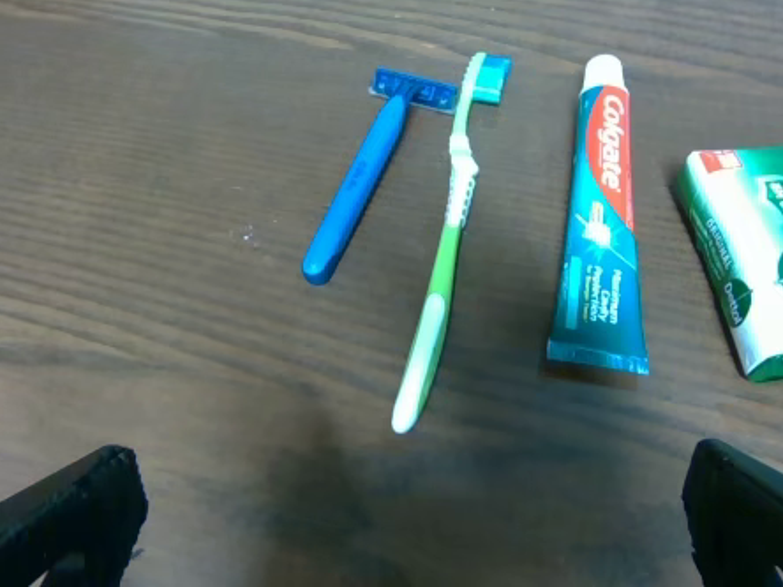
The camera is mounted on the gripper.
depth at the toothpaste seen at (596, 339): 196 mm
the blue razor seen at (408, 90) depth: 264 mm
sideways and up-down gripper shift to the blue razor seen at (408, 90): right: 5 mm / up: 31 mm
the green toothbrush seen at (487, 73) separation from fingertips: 216 mm
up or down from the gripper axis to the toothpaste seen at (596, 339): down
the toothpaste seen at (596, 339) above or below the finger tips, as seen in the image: above
